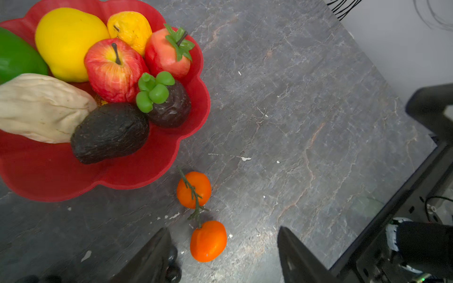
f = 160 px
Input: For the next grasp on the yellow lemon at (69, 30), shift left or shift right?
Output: left
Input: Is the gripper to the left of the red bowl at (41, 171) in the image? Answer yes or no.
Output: no
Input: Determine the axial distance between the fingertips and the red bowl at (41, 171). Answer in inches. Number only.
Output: 2.8
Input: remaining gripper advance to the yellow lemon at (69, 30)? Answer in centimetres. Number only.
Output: 15.4
